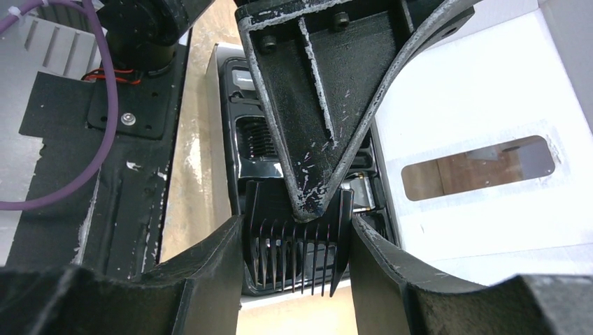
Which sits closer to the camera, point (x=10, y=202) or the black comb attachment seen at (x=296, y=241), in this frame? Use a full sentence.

Of point (x=10, y=202) and the black comb attachment seen at (x=296, y=241), the camera is closer to the black comb attachment seen at (x=296, y=241).

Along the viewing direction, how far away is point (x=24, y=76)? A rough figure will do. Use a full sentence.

Relative to the camera, point (x=24, y=76) sits at a depth of 28 cm.

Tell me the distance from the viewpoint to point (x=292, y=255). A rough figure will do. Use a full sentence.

The z-distance from the camera to point (x=292, y=255) is 13 cm.

